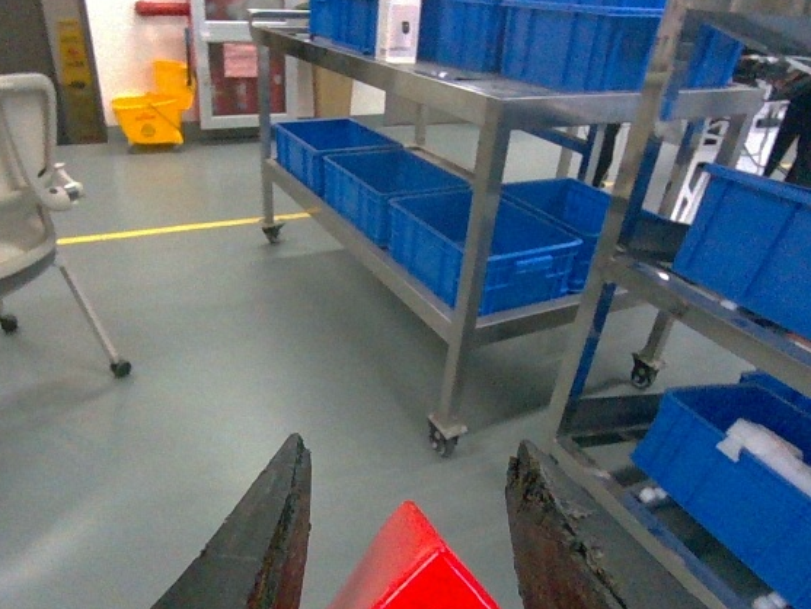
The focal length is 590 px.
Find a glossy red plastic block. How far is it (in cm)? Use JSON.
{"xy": [411, 605], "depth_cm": 8.3}
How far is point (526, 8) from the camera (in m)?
1.34
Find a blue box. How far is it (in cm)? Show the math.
Pixel: (744, 251)
Opposite edges: (739, 305), (781, 184)
Size in pixels = √((781 - 739)² + (305 - 184)²) = 128 px
Physical size ≈ 17.9 cm
Distance from the camera = focal length × physical size / size in pixels = 590 × 17.9 / 128 = 82.5 cm
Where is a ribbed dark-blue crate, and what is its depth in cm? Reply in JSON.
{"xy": [302, 149], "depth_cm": 213.7}
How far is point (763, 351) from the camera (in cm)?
80.1
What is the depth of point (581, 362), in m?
1.12
